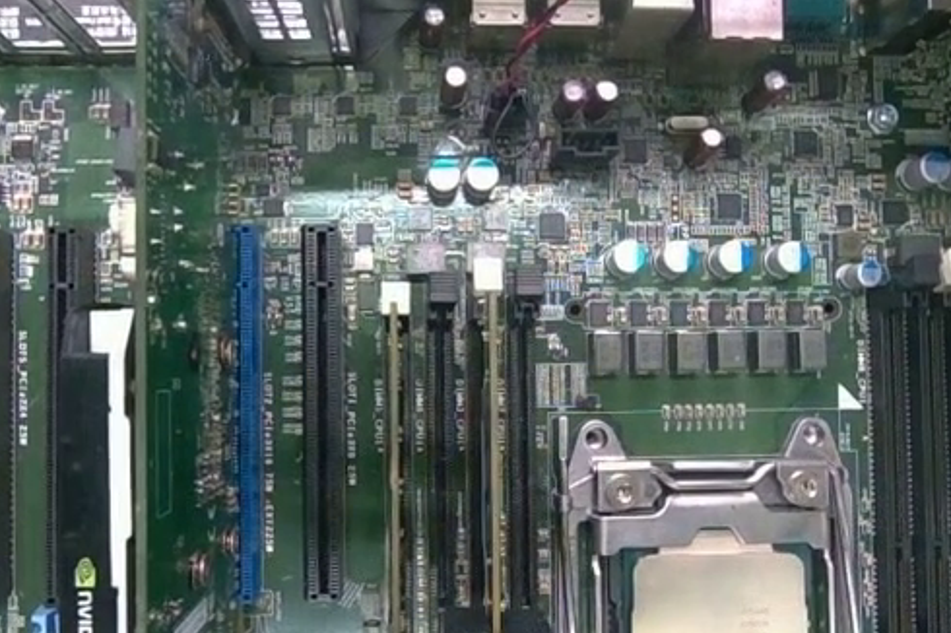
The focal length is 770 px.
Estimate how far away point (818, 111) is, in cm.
19.9
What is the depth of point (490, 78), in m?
0.195
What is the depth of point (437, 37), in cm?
19.1
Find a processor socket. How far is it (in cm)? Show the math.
Position in the image: (719, 614)
Endpoints: (631, 622), (808, 622)
Size in the image = 808 - 631 = 177 px
Physical size: about 4.4 cm
Depth = focal length * physical size / size in the image = 770 * 4.4 / 177 = 19.1 cm
